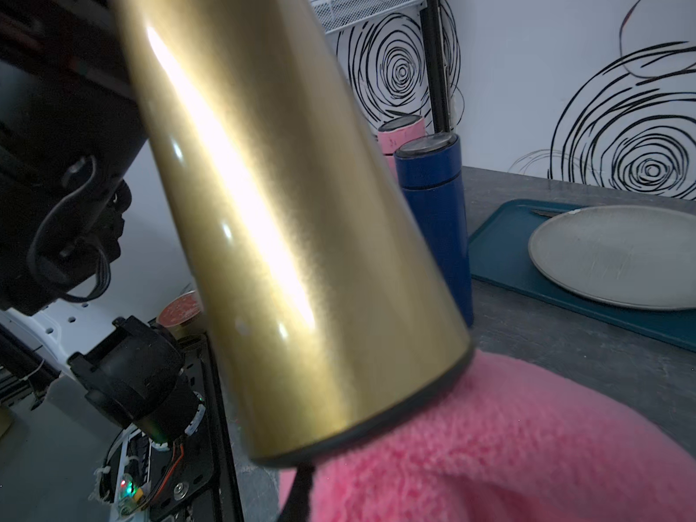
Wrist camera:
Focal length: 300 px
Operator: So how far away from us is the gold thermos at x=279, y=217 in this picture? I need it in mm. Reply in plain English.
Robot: The distance from the camera to the gold thermos at x=279, y=217 is 67 millimetres.
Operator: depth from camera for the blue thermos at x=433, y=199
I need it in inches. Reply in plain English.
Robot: The camera sees the blue thermos at x=433, y=199 at a depth of 11.4 inches.
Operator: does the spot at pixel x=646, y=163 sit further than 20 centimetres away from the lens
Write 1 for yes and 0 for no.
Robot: 1
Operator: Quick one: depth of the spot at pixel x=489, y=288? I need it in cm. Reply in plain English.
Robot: The estimated depth of the spot at pixel x=489, y=288 from the camera is 42.0 centimetres.
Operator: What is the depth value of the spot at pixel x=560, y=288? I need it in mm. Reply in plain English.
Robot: Measured from the camera, the spot at pixel x=560, y=288 is 375 millimetres away.
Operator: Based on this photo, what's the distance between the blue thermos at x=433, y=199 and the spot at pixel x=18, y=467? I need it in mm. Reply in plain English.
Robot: The Euclidean distance from the blue thermos at x=433, y=199 to the spot at pixel x=18, y=467 measures 654 millimetres.
